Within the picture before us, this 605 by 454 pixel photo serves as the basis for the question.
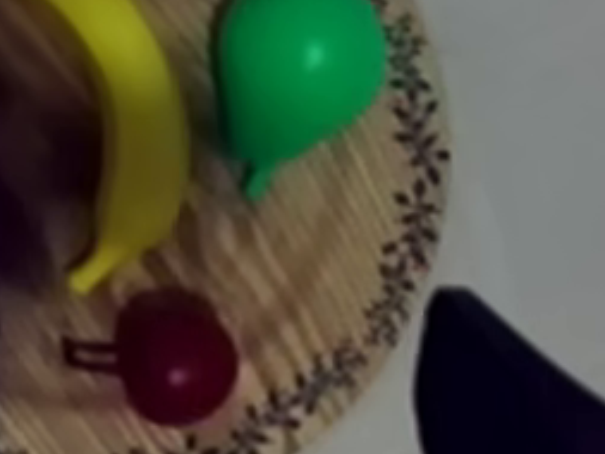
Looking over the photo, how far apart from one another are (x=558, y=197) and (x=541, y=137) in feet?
0.102

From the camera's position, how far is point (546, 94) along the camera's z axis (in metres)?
0.441

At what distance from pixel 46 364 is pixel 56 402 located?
16mm

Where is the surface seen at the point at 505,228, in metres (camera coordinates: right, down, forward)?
(0.097, 0.001, 0.438)

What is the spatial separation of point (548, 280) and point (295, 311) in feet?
0.450

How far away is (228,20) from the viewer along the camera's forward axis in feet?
1.141

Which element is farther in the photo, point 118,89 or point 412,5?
point 412,5

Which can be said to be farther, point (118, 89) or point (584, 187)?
point (584, 187)

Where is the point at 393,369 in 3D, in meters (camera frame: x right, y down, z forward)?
(0.042, 0.065, 0.421)

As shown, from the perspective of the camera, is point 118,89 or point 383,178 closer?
point 118,89

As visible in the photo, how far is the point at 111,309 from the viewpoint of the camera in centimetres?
36.9

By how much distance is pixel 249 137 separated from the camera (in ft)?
1.180

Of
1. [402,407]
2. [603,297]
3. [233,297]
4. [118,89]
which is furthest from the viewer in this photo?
[603,297]

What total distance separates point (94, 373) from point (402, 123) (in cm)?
16.9

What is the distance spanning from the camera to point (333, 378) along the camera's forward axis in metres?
0.398

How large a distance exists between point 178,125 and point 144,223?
0.129 ft

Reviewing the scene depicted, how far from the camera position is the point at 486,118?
42.9 centimetres

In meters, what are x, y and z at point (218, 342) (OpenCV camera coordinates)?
(-0.031, 0.044, 0.349)

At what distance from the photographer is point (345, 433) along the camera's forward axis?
41.5 cm

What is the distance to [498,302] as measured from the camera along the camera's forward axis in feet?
1.444

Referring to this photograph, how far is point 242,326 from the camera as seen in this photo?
38.7 centimetres

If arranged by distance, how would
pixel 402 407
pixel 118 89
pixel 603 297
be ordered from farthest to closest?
pixel 603 297 → pixel 402 407 → pixel 118 89

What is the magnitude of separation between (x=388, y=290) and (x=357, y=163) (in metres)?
0.057
